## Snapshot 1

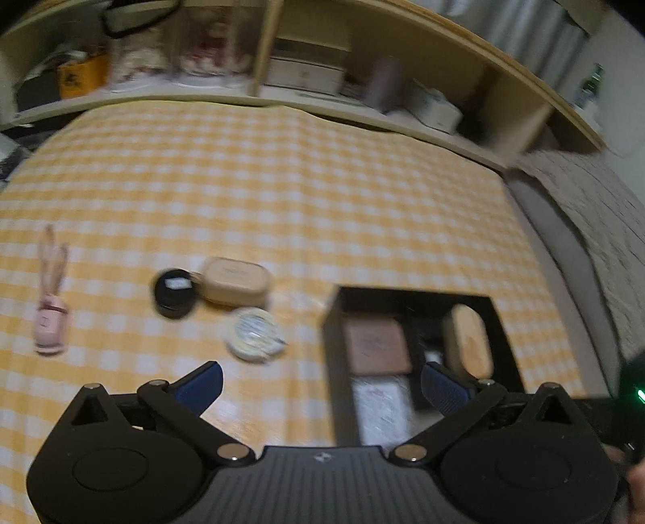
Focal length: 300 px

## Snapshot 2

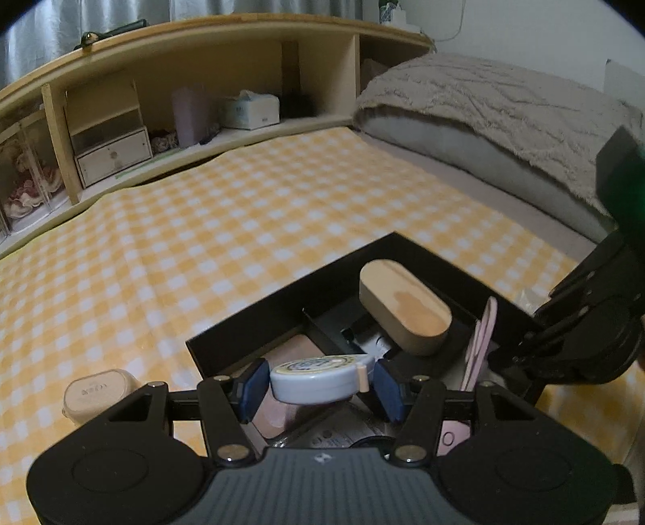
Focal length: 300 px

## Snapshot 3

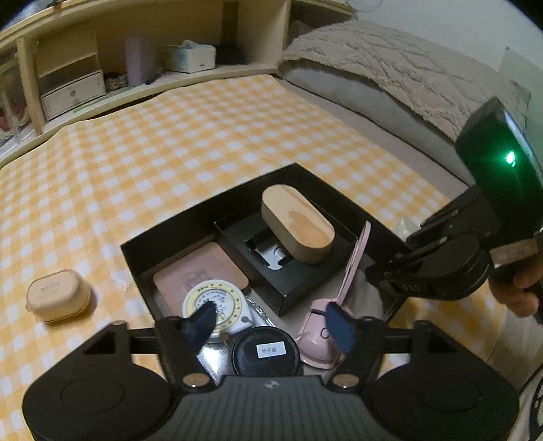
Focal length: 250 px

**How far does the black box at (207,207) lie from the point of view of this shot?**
roughly 21.9 cm

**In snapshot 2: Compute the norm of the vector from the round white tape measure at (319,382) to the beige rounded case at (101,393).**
roughly 17.1 cm

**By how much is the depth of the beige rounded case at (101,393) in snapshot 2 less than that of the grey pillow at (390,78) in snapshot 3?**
25.4 cm

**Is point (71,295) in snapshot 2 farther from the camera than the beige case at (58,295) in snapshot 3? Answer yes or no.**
yes

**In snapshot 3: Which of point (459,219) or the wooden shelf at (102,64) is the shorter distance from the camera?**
point (459,219)

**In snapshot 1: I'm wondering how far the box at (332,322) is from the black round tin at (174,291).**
roughly 15.4 cm

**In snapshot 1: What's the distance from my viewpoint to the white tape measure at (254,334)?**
roughly 27.2 cm

